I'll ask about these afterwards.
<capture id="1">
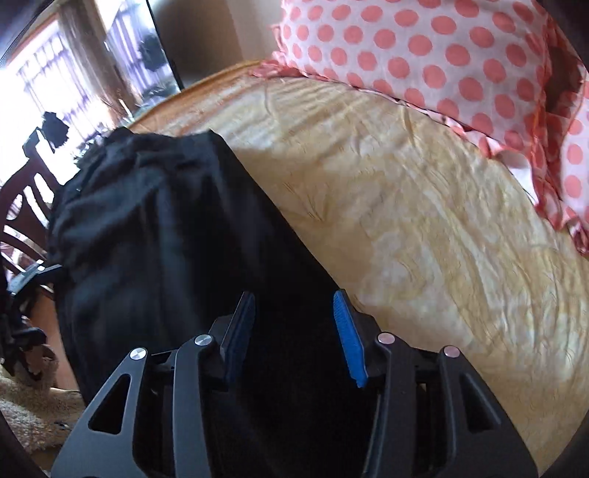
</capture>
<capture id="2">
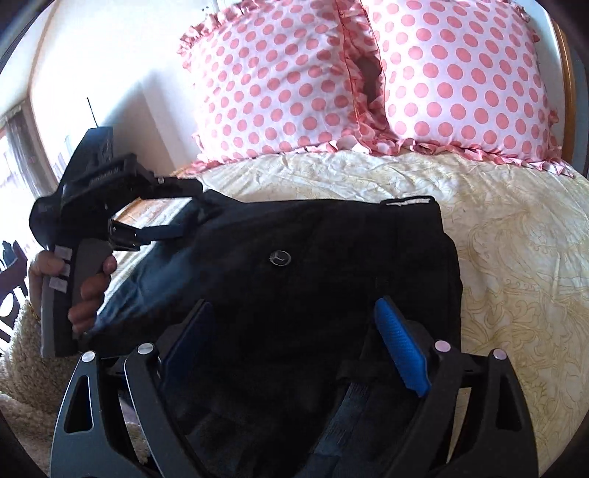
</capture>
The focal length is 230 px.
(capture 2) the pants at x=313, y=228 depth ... 7 inches.
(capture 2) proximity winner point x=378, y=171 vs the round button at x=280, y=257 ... The round button at x=280, y=257.
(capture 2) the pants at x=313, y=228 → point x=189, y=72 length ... 28 inches.
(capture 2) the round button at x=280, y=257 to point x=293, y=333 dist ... 2 inches.
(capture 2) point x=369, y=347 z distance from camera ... 4 inches.
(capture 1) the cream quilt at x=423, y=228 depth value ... 5 inches.
